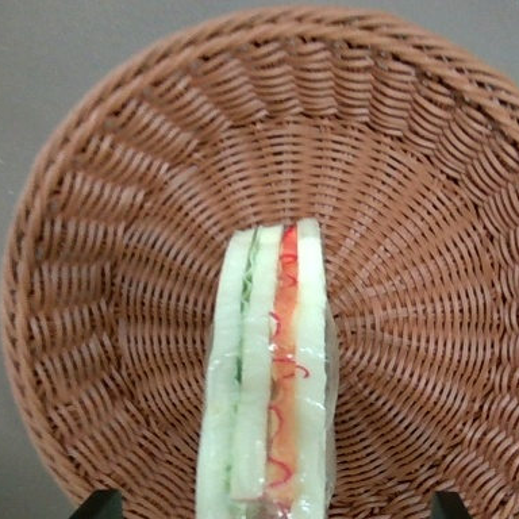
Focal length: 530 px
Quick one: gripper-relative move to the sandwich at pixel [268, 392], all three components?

Looks like 0.3 inches left, 0.8 inches up and 1.8 inches forward.

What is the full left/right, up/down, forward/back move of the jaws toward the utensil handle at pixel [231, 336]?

I don't see any utensil handle in this image.

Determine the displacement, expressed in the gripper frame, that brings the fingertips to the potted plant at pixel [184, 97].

I can't answer that: there isn't a potted plant in the photo.

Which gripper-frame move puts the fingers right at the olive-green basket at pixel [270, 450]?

No olive-green basket in view, so I can't say.

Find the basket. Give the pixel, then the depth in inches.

[466, 270], 11.0 inches

